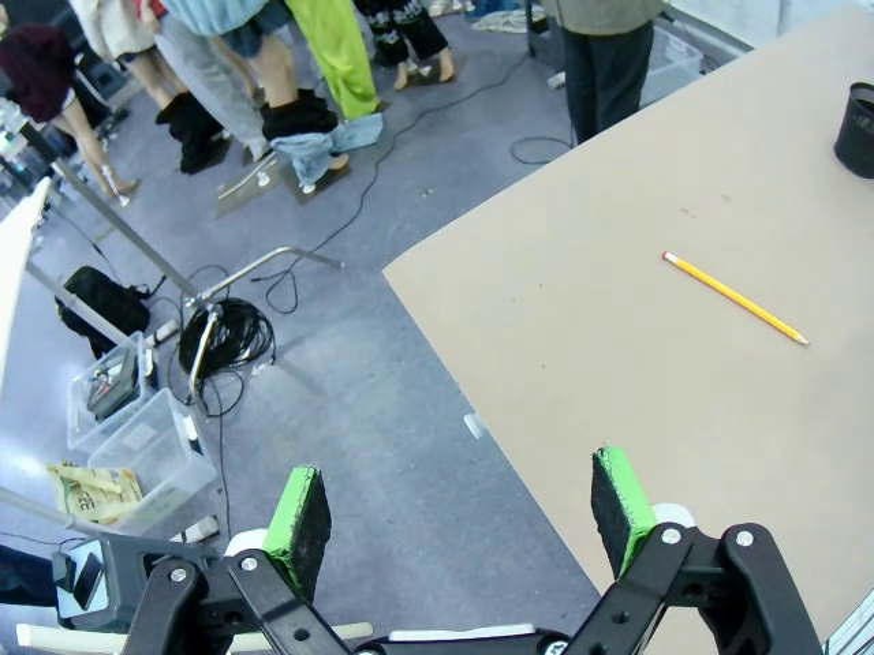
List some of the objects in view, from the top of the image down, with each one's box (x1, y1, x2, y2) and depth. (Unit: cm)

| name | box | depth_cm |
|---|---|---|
| mannequin | [355, 0, 455, 90] | 205.6 |
| mannequin | [70, 0, 187, 111] | 181.0 |
| mannequin | [137, 0, 269, 161] | 199.1 |
| mannequin | [285, 0, 380, 120] | 185.7 |
| clear plastic bin | [642, 26, 703, 106] | 179.2 |
| metal stand | [217, 151, 296, 218] | 239.7 |
| black backpack | [56, 266, 152, 359] | 200.5 |
| black cable coil | [179, 297, 276, 381] | 185.0 |
| clear plastic bin | [67, 332, 154, 454] | 177.9 |
| clear plastic bin | [87, 389, 216, 535] | 172.1 |
| metal stand | [0, 487, 119, 536] | 99.3 |

